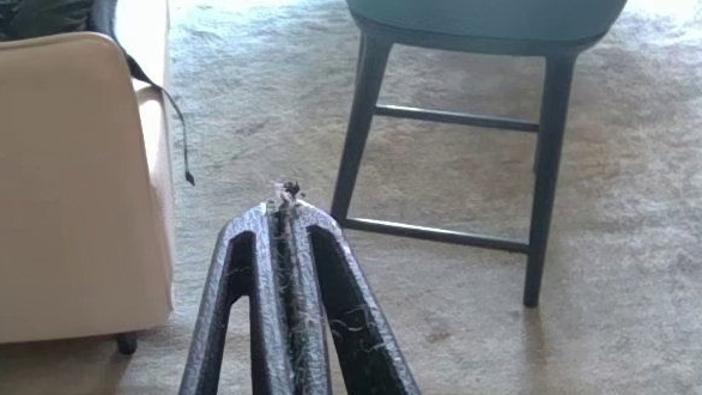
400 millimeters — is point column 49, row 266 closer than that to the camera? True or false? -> False.
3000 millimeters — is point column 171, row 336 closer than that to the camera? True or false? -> True.
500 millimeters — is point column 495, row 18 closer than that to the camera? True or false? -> False.
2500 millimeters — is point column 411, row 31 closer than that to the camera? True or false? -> True.
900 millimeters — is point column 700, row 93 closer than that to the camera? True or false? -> False.
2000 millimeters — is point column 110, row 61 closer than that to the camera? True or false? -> True.
